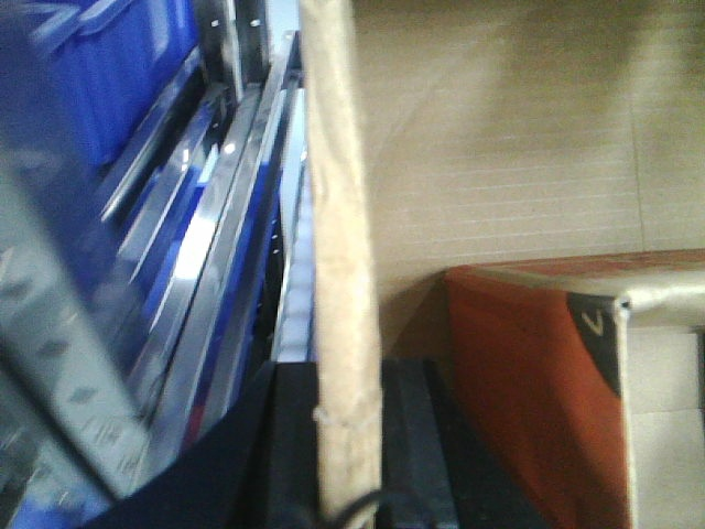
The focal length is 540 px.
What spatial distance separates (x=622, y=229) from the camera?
0.267 m

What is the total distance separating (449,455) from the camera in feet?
0.268

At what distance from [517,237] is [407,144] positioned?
70 millimetres

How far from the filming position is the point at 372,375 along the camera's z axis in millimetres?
82

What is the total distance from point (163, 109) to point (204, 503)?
75.8 cm

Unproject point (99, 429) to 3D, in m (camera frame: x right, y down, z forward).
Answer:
(-0.159, 0.125, 0.364)

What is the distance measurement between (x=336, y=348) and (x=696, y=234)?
25.5 cm

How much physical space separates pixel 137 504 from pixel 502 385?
15.5cm

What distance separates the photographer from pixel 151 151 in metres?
0.688

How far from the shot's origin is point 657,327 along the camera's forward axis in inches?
9.27

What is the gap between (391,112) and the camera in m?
0.265

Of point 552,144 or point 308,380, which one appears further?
point 552,144

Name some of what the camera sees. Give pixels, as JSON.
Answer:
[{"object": "thin dark cable", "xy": [349, 509]}]

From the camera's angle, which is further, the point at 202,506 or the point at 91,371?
the point at 91,371

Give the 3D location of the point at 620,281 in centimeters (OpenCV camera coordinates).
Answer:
(6.3, 0.9, 12.4)

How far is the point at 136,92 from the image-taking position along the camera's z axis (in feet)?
2.344

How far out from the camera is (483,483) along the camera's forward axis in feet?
0.248

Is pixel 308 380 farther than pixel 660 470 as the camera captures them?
No
